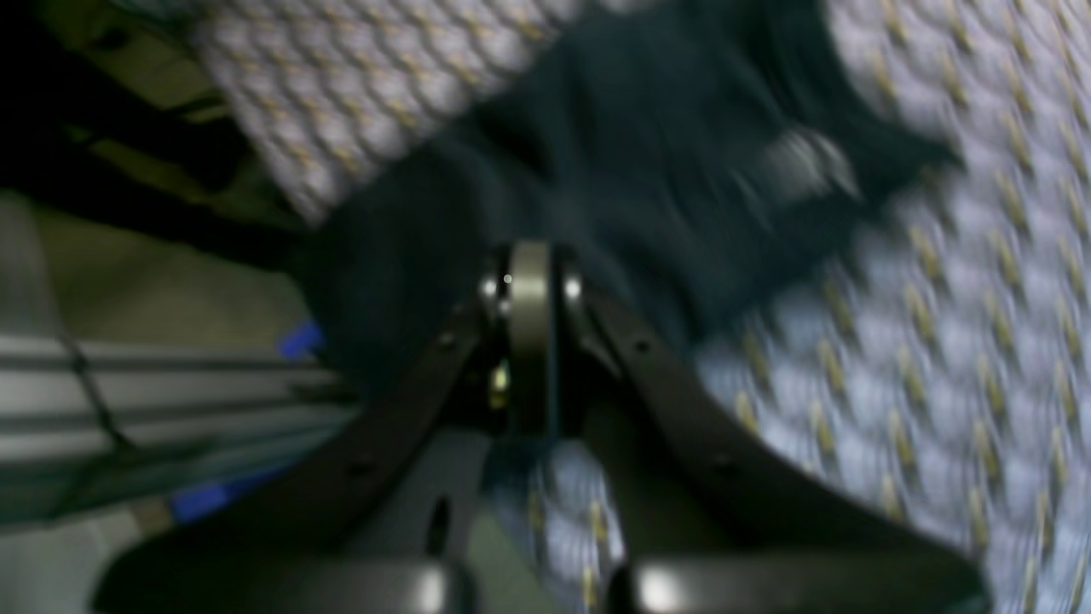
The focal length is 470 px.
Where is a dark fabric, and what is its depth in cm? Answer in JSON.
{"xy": [608, 163], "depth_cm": 21.8}
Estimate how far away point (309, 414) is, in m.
0.30
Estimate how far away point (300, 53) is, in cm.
26.8
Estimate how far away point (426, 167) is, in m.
0.23
